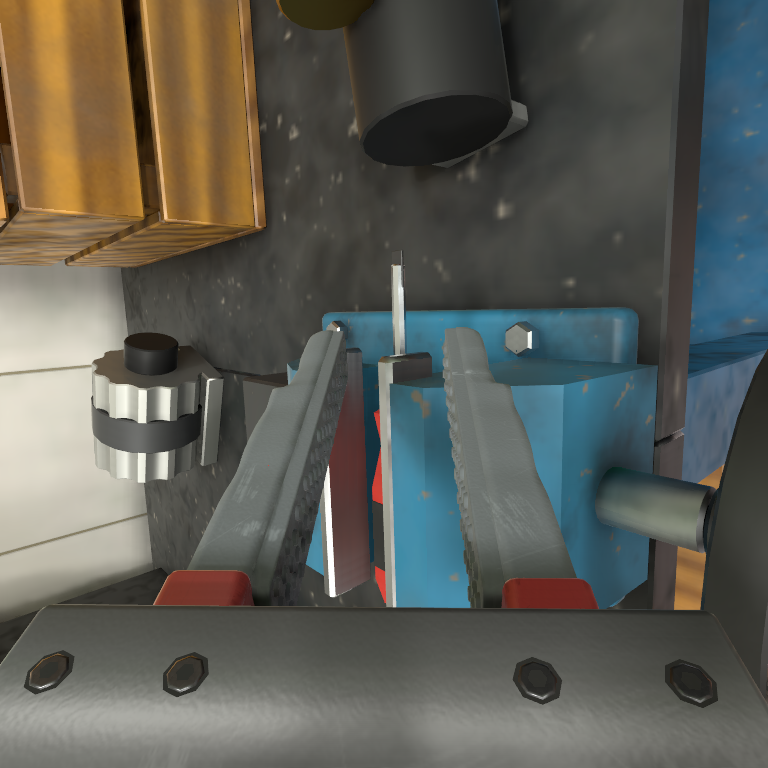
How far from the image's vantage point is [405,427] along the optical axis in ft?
0.641

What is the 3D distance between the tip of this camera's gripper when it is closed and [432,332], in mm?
157

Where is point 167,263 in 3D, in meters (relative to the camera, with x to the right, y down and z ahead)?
(-0.289, -0.161, 0.691)

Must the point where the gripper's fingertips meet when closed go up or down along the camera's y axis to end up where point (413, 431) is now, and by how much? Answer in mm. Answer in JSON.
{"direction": "down", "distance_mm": 28}

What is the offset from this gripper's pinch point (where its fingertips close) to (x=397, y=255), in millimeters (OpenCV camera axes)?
(2, -46, 56)

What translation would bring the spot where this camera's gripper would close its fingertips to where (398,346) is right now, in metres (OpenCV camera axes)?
(0.003, -0.006, 0.061)

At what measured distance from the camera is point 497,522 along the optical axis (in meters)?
0.086

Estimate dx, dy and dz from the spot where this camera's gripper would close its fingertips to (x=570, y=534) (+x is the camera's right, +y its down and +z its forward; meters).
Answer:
(0.067, 0.067, 0.028)

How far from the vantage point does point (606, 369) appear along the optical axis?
21.8 cm

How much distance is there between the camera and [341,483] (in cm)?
24.5

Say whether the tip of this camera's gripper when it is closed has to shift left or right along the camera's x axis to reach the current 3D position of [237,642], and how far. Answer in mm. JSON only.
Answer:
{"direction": "left", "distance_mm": 20}

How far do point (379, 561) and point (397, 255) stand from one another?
139mm

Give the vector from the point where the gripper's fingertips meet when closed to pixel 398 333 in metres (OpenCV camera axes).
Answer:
(0.003, -0.012, 0.060)

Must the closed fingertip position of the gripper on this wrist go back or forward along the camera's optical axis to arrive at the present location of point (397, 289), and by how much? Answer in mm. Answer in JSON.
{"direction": "forward", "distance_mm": 57}

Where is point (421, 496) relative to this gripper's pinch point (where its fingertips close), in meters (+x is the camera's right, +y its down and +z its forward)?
(0.010, 0.052, 0.026)

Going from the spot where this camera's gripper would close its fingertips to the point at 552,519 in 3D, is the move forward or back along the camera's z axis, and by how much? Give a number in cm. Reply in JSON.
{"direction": "back", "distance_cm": 8.1}

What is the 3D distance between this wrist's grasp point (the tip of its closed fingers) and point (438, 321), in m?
0.154

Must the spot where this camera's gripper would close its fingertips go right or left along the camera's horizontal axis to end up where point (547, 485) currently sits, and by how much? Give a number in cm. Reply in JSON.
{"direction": "right", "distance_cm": 5.6}

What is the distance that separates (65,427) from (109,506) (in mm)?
157
